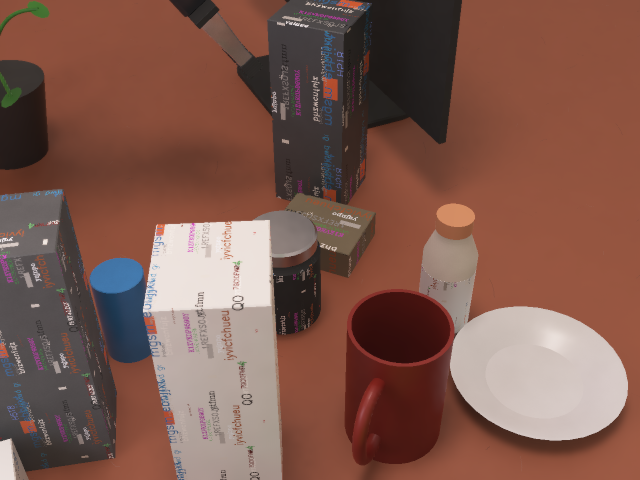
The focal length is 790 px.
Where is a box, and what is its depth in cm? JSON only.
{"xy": [320, 97], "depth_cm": 75.0}
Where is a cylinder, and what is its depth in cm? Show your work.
Location: (121, 308)
Endpoints: (112, 259), (137, 361)
Apparent size = √((137 - 112)² + (361 - 259)²) = 105 px
Actual size ≈ 9.2 cm
Distance = focal length × actual size / apparent size = 790 × 9.2 / 105 = 69.2 cm
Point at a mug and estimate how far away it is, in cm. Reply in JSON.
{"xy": [396, 385], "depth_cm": 53.6}
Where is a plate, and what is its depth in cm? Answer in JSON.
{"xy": [538, 373], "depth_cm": 65.6}
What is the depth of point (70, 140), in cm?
94.2
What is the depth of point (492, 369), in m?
0.659
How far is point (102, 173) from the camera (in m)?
0.889
